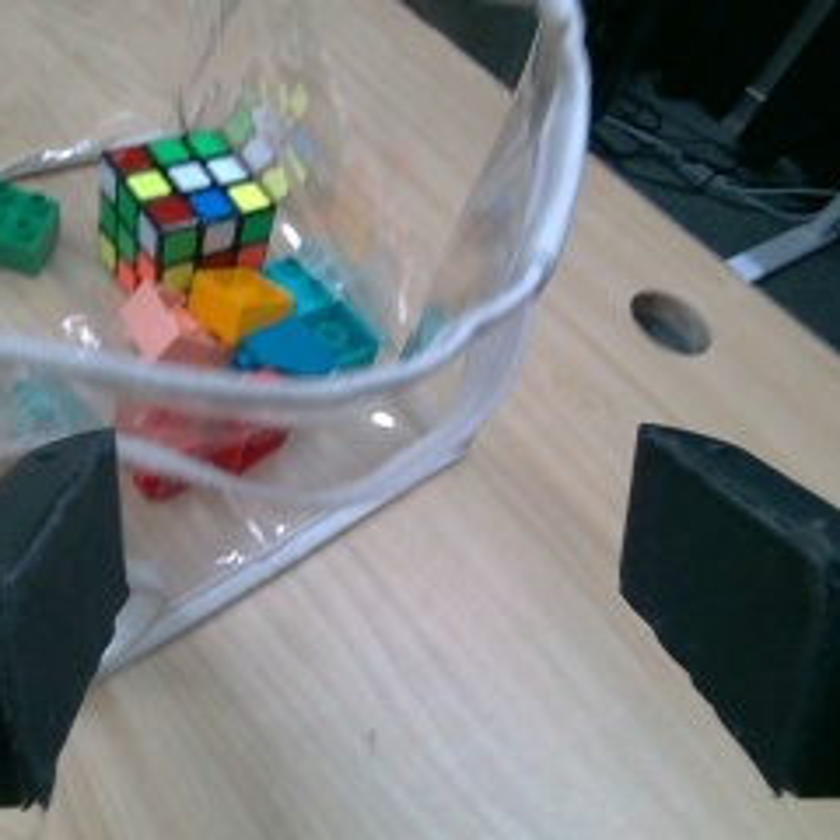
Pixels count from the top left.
teleop here, will the cube at (183,204) fit between the pads at 100 mm open?

Yes

What depth would a depth sensor at the camera report for the cube at (183,204), in millimetres?

308 mm

